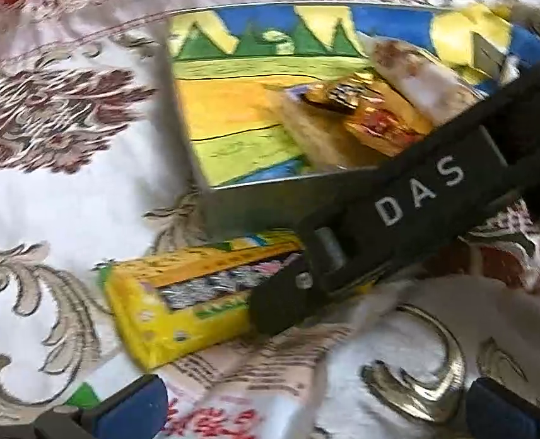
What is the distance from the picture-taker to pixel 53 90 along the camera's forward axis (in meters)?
0.34

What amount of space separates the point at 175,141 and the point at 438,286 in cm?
17.9

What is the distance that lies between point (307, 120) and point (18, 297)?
18.7 cm

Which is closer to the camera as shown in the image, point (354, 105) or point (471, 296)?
point (471, 296)

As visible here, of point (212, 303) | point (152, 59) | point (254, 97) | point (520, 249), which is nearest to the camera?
point (212, 303)

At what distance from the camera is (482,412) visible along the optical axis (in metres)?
0.11

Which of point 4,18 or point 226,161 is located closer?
point 226,161

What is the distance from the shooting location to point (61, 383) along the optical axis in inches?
5.78

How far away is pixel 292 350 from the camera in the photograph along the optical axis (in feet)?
0.51

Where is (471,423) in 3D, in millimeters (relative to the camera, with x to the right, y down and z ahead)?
(58, 59, 117)

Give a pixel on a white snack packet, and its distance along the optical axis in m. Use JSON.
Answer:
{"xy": [239, 413], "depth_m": 0.131}

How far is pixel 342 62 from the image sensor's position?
383 millimetres

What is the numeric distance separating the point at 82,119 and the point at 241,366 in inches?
8.62

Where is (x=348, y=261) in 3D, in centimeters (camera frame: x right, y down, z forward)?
(1.8, 1.0, 10.6)

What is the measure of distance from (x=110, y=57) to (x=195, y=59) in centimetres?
8.1

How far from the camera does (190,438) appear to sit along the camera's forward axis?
0.414 ft

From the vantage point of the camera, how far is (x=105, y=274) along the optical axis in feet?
0.64

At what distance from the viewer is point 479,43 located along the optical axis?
0.37m
